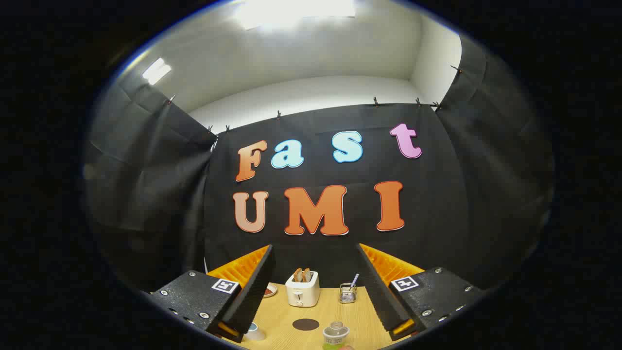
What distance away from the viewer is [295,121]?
115.4 centimetres

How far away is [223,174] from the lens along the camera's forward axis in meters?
1.131

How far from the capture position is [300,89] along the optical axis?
198.0 cm

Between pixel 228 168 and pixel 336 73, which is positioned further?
pixel 336 73

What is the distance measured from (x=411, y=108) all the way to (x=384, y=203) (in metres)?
0.893

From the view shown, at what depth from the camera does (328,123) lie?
1.045m

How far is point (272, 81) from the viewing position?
210.5cm

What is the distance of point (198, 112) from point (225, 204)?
117.02 inches

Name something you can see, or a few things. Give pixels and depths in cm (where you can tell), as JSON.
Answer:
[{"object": "table", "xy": [282, 311]}, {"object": "small plate", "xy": [270, 291], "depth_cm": 60.5}, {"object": "small wire basket", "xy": [348, 293]}]

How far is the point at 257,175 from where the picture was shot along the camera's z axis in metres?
1.028

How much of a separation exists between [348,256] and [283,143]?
0.910 metres

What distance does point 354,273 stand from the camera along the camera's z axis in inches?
25.65

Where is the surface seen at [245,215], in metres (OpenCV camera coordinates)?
(-0.446, 0.253, 0.934)

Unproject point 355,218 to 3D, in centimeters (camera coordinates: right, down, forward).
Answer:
(19.9, 21.2, 74.4)

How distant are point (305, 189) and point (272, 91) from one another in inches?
84.82

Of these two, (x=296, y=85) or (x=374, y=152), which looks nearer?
(x=374, y=152)

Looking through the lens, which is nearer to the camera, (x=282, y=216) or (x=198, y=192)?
(x=282, y=216)

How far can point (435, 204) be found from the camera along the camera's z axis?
0.655 metres
